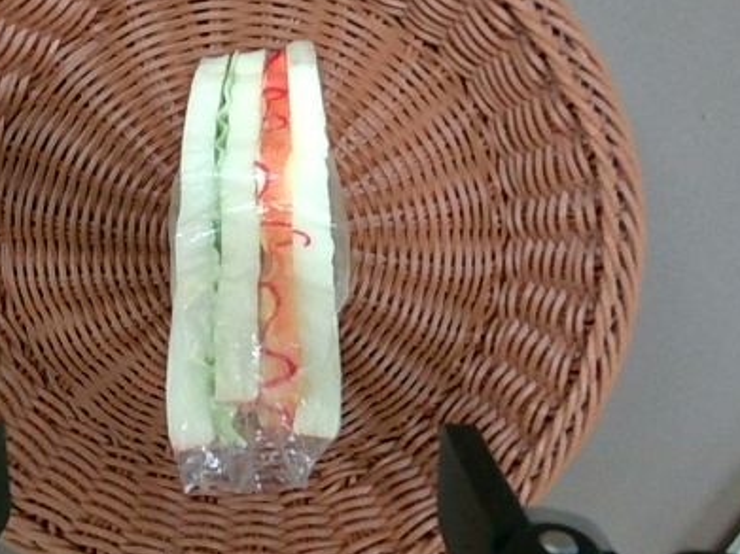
[request] Determine if the end effector, advanced 7 cm along its pointing direction, would still be short of the round reddish-brown basket seen at (16, 167).
[reply] Yes.
[request] How far sideways must you move the gripper to be aligned with the round reddish-brown basket seen at (16, 167)? In cm, please.
[reply] left: 9.9
